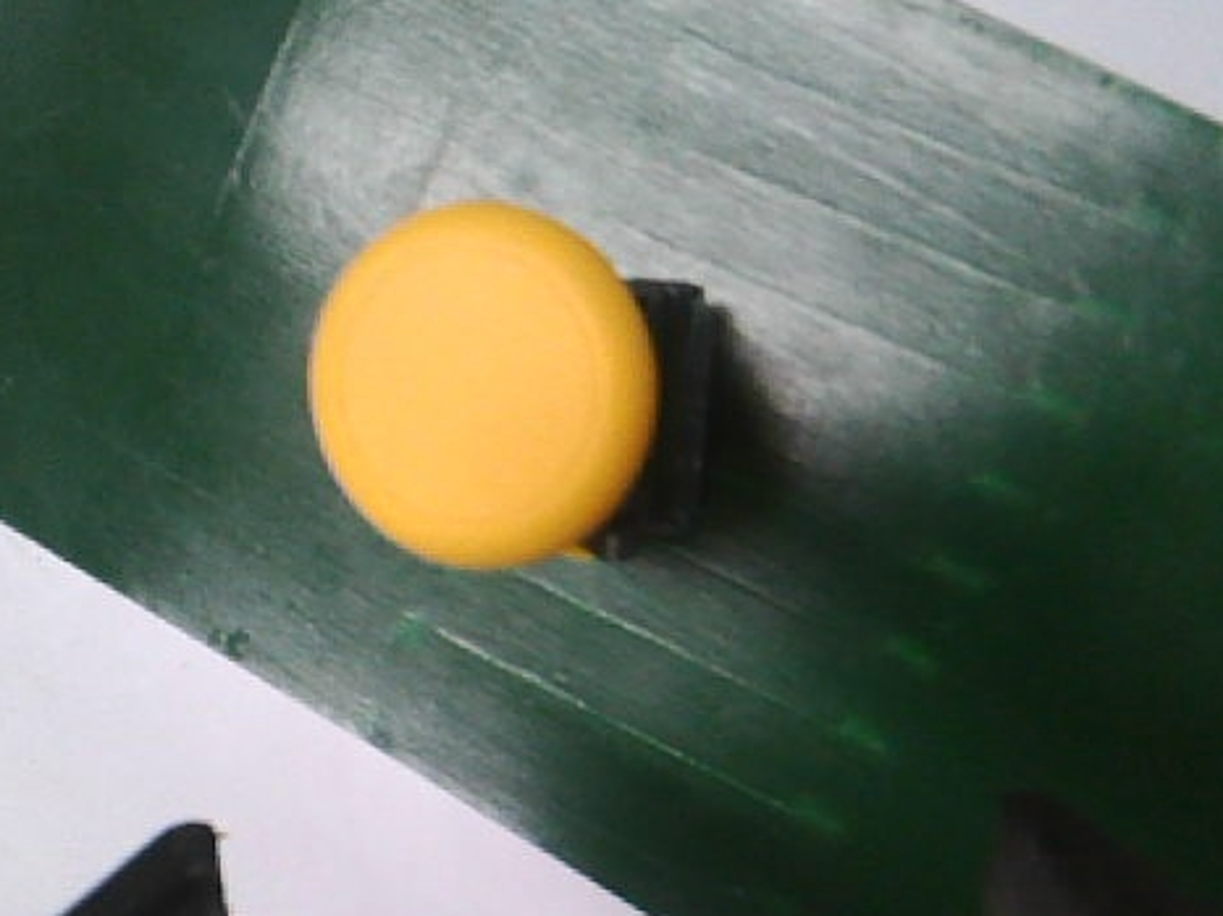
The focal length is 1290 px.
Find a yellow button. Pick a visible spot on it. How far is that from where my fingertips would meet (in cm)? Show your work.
Where the fingertips would meet: at (631, 912), depth ~ 11.7 cm
Yellow button: at (481, 363), depth ~ 13.5 cm
Ahead = object depth - fingertip depth = 13.5 - 11.7 = 1.8 cm
Right of the fingertips ~ -1.5 cm
Down from the fingertips ~ -5.2 cm
Total distance = sqrt(ahead**2 + right**2 + down**2) = sqrt(1.8**2 + (-1.5)**2 + (-5.2)**2) = 5.7 cm
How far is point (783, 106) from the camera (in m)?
0.200
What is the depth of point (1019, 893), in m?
0.110
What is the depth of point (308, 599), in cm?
22.4
